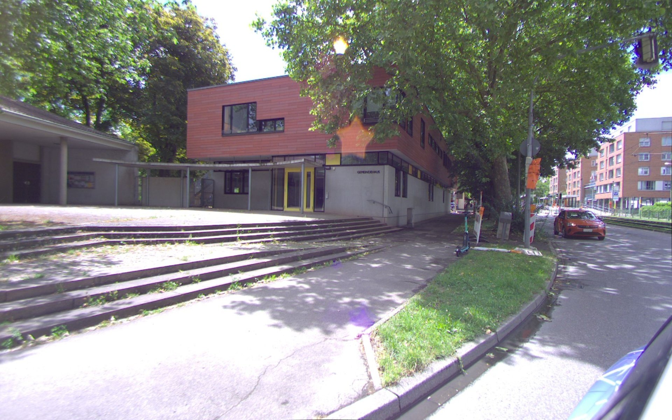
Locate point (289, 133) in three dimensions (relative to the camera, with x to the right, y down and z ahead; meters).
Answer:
(-2.38, -4.01, 19.89)

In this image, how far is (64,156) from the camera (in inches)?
905

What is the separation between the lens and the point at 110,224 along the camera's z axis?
26.7ft

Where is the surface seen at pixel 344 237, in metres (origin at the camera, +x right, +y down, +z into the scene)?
(0.46, 1.07, 12.21)

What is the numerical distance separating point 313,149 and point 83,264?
14824 millimetres

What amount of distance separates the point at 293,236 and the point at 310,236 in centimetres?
85

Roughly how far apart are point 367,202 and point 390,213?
1338mm

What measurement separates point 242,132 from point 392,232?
1142cm

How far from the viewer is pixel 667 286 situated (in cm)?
681

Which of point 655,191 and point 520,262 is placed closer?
point 520,262

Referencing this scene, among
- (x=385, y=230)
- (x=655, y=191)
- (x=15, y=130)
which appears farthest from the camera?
(x=655, y=191)

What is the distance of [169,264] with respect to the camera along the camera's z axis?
17.6 feet

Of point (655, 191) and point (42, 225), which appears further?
point (655, 191)

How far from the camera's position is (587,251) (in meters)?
12.1

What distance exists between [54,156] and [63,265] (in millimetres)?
23327

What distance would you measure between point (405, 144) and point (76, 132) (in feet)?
58.4

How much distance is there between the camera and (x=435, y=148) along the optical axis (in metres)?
31.1

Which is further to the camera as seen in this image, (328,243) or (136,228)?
(328,243)

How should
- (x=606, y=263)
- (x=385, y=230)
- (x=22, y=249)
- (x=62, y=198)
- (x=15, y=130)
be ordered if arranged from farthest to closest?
(x=62, y=198), (x=15, y=130), (x=385, y=230), (x=606, y=263), (x=22, y=249)

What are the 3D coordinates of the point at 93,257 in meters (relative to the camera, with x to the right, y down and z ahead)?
(-3.97, 0.82, 5.79)

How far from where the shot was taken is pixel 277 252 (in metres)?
7.55

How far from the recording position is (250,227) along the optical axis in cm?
1016

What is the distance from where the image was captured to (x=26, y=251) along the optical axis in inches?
218
